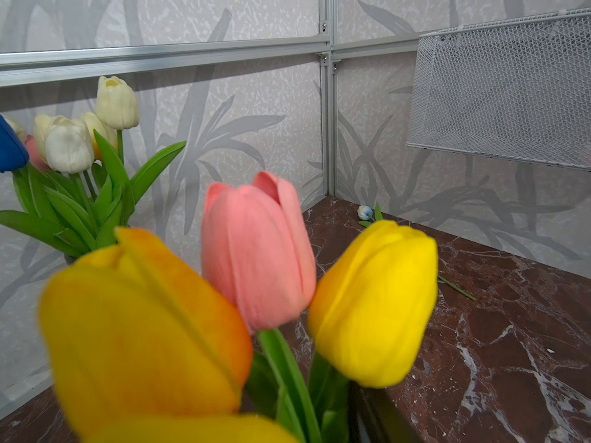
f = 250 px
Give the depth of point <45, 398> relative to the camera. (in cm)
roughly 35.6 cm
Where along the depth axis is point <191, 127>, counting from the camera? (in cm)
roughly 46.9 cm
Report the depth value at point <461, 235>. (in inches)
roughly 24.7 in
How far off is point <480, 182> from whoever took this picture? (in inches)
roughly 22.0 in
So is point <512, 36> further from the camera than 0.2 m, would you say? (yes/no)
yes
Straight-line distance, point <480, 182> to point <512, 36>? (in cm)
roughly 25.5 cm
